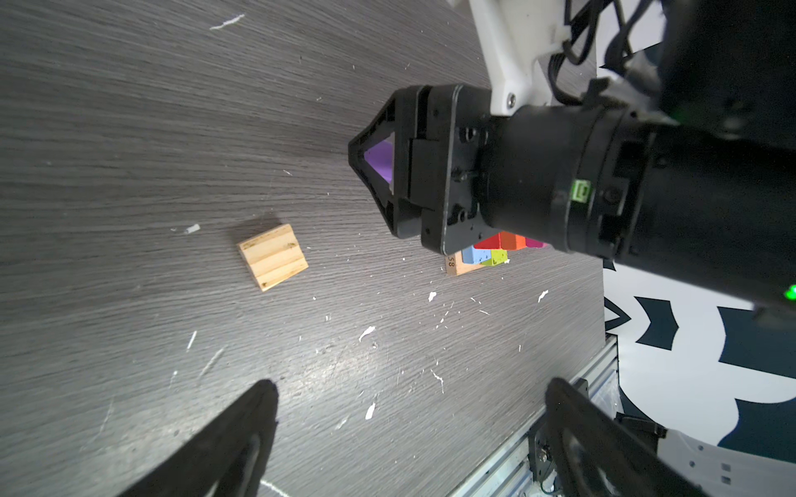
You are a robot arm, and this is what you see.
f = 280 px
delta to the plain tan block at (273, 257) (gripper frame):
3.1 in left, then 0.1 in up, then 3.3 in forward.
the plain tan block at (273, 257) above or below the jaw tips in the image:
Above.
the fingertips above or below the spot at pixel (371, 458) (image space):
Above.
